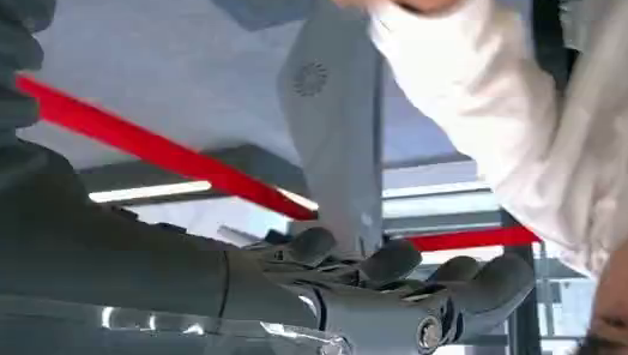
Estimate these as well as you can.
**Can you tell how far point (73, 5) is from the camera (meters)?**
1.90 m.

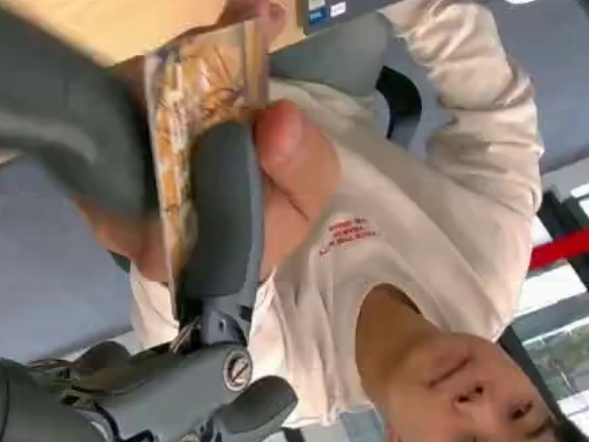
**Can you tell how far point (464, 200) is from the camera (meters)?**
0.89 m.

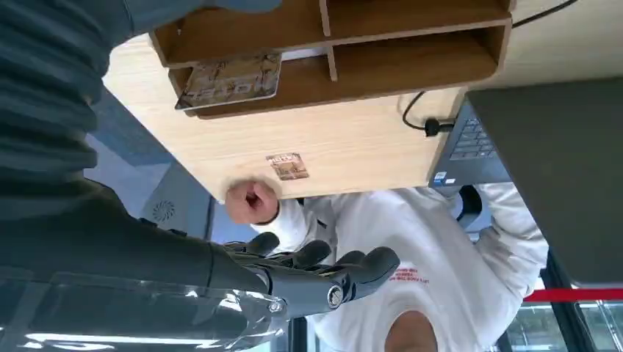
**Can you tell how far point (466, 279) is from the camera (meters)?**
0.83 m.

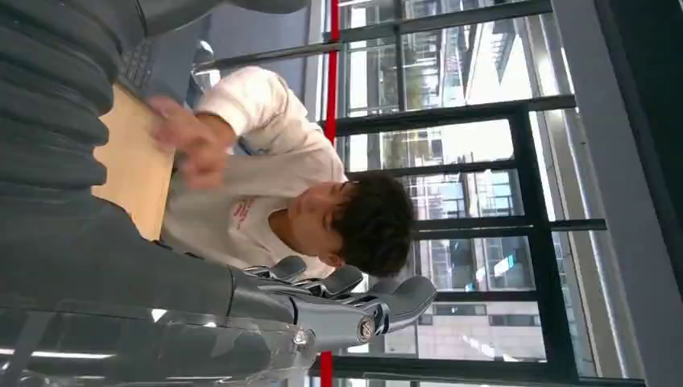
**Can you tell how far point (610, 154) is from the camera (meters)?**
2.76 m.

